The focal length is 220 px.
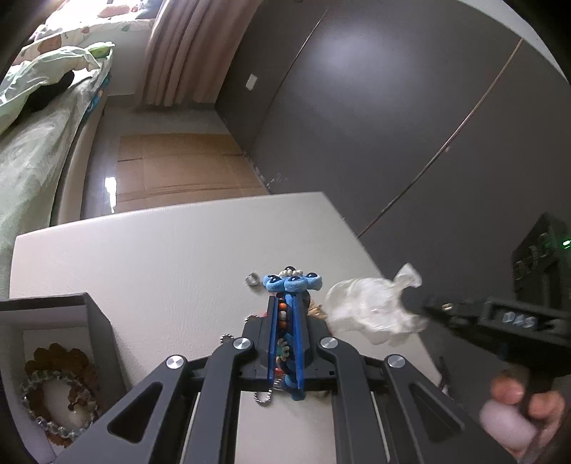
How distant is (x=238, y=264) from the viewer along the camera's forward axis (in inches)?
8.35

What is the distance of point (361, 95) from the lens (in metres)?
0.571

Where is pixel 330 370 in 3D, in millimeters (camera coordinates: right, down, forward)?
(16, 46, 69)

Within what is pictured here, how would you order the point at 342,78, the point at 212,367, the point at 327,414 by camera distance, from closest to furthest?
the point at 212,367 → the point at 327,414 → the point at 342,78

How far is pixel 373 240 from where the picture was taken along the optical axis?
0.675 meters

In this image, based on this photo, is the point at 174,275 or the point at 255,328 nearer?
the point at 255,328

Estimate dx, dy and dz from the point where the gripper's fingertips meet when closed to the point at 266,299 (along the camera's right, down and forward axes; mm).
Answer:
(-18, 18, 73)

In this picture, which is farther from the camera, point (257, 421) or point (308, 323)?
point (257, 421)

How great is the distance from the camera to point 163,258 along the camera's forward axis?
0.177m

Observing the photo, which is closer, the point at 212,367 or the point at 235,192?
the point at 212,367

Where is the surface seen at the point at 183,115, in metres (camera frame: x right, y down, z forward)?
(-0.675, -0.855, 1.156)

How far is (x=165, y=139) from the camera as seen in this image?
37.22 inches

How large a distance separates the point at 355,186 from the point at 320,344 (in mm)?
683

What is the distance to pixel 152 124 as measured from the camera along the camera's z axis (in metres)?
0.980

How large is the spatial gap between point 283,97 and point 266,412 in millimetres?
1067

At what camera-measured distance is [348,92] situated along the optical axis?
1.978 ft

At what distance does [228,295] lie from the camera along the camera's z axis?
0.617 feet

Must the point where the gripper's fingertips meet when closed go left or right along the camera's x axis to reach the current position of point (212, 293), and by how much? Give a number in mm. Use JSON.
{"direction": "left", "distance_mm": 64}

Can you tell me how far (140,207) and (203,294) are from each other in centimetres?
71.1

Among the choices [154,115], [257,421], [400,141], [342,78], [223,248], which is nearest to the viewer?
[257,421]

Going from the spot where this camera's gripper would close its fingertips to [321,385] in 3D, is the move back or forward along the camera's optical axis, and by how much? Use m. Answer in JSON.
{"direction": "back", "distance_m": 0.064}

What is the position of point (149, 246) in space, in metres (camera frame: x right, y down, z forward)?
(-0.127, 0.002, 0.176)

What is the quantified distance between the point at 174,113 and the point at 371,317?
157.6 centimetres

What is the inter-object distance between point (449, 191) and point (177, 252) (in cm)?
61.6

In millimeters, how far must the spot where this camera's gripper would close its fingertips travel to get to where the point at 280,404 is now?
99

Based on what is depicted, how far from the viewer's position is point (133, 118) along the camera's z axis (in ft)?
3.082

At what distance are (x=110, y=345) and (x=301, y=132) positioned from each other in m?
0.903
